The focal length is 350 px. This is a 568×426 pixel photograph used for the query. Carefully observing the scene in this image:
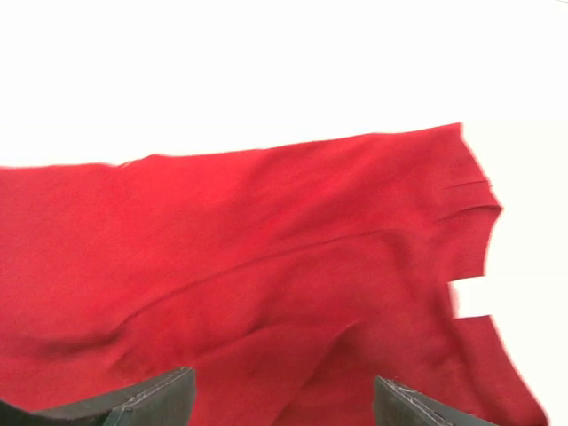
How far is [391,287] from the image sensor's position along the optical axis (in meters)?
0.229

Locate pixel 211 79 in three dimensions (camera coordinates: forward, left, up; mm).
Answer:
(245, 50, 93)

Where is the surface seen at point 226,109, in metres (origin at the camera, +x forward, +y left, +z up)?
(0.242, 0.038, 0.071)

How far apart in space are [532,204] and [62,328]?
329 millimetres

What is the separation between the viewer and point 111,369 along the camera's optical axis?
20.9cm

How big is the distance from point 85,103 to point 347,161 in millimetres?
182

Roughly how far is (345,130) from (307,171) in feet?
0.139

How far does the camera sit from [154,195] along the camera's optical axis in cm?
22.8

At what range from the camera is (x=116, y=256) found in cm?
21.9

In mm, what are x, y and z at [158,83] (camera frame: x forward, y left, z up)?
(240, 85, 88)

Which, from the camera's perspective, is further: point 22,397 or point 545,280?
point 545,280

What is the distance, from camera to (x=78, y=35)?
0.239m

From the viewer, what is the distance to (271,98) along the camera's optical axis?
0.811 feet

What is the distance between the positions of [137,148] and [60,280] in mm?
95

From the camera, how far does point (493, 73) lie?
0.271 metres

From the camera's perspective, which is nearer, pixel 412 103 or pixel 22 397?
pixel 22 397

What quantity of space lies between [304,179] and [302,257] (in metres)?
0.053

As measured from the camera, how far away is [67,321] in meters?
0.206

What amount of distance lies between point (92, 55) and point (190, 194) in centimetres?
12.0

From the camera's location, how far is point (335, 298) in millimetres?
225
